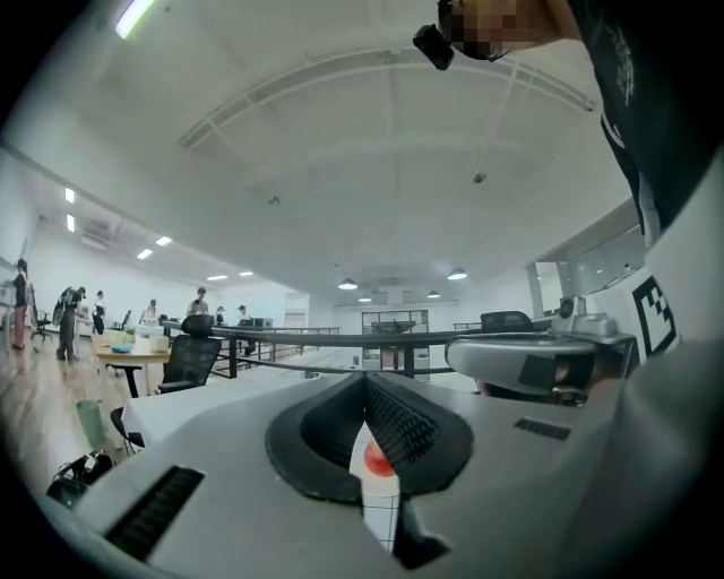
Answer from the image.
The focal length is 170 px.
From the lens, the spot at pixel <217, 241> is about 2.33 m away.
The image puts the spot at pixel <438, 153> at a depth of 2.07 m.
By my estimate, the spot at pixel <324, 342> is 1.07 m from the camera.
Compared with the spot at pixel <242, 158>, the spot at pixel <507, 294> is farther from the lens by 1.83 m.
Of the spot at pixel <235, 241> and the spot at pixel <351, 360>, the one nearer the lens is the spot at pixel <235, 241>.
